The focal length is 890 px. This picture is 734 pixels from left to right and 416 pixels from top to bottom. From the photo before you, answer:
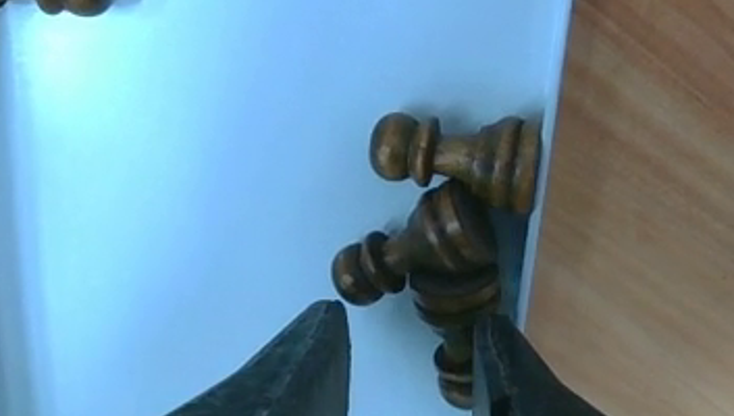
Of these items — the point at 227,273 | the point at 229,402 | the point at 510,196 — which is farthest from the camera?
the point at 227,273

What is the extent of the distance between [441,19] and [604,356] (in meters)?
0.07

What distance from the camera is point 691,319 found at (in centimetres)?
15.4

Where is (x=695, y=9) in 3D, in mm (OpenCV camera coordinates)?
(51, -31, 135)

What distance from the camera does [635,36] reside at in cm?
13.8

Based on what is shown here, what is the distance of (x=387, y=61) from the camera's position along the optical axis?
0.476 feet

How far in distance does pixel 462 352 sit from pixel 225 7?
7.0cm

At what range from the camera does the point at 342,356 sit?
146mm

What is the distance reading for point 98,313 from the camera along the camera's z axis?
172 mm

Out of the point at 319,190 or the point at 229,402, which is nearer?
the point at 229,402

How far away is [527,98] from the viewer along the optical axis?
14.4 cm

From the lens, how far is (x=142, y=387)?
17.7 cm

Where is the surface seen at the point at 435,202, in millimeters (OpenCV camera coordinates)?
(11, -1, 142)

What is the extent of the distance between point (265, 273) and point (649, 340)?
0.07 meters

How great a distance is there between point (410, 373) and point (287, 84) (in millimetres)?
58

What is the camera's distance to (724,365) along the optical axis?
156 mm

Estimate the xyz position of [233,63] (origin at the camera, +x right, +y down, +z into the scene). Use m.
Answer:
(-0.021, -0.024, 0.150)

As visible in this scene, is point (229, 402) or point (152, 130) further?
point (152, 130)

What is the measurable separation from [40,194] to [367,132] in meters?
0.06

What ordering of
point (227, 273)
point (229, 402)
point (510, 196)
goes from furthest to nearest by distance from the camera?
point (227, 273), point (510, 196), point (229, 402)

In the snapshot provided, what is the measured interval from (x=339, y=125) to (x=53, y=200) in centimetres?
5.5

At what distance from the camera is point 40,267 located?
0.559 ft
